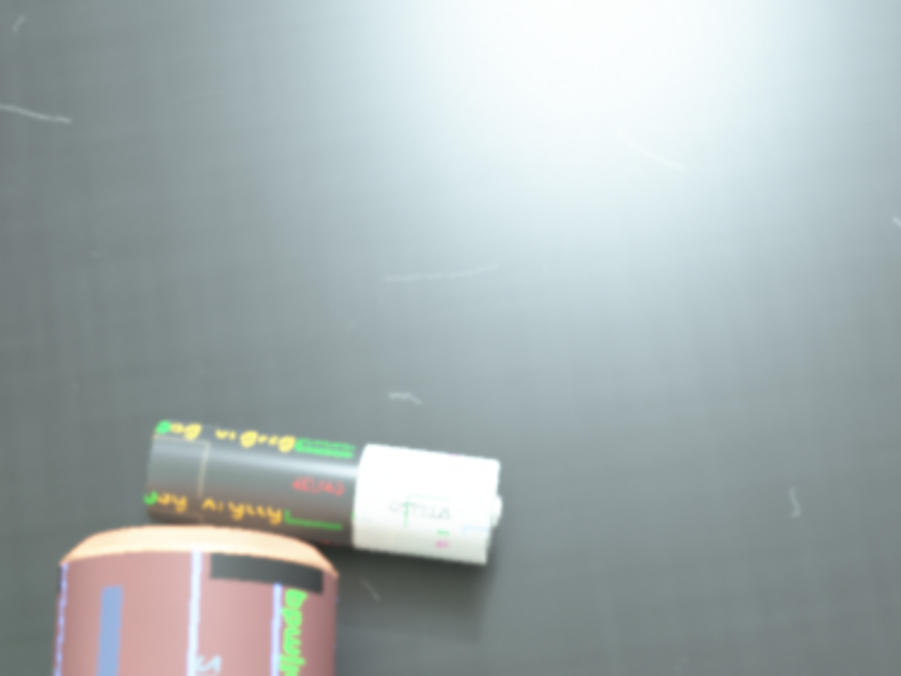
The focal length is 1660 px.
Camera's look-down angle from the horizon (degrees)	71°
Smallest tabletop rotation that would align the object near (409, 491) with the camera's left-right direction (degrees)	8°
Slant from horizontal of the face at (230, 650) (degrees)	24°
